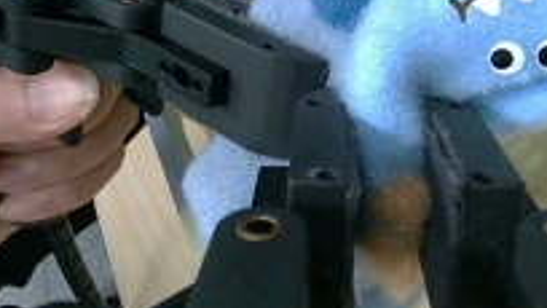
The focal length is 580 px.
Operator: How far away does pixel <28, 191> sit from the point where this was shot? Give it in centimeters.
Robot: Pixel <28, 191> sits about 21cm away.
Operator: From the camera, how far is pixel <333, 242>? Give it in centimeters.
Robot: Estimated at 7cm.
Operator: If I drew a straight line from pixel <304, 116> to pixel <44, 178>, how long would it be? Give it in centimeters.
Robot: Approximately 14cm.
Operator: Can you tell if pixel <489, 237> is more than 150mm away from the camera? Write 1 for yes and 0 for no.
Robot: 0
